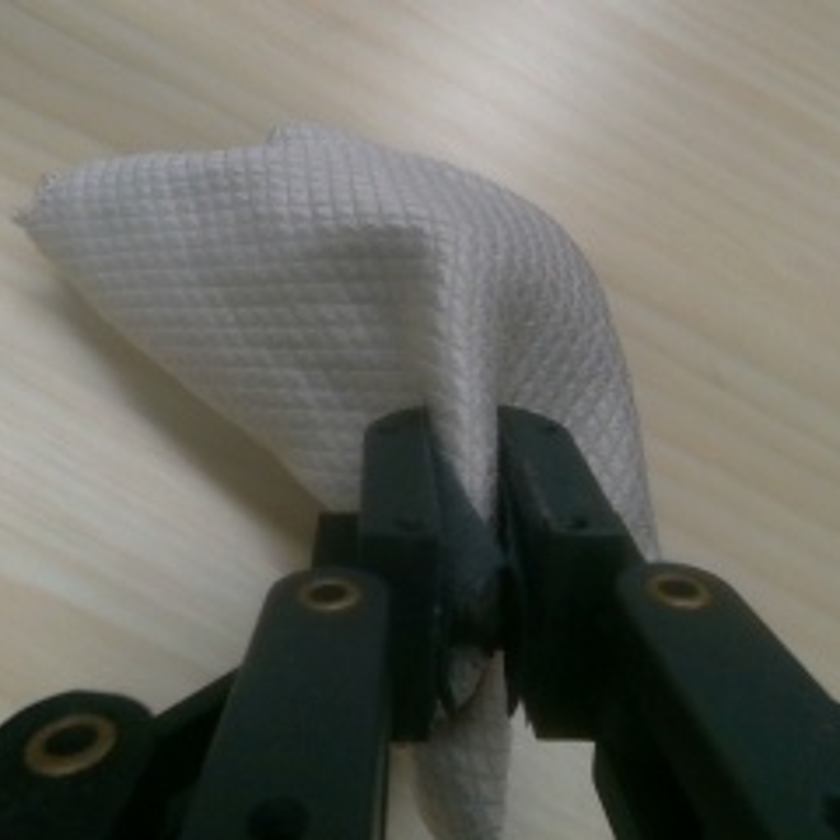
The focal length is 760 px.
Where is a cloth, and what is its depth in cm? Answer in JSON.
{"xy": [327, 274], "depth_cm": 9.7}
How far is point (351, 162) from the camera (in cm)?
10.4
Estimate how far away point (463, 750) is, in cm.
8.7
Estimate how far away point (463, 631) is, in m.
0.08
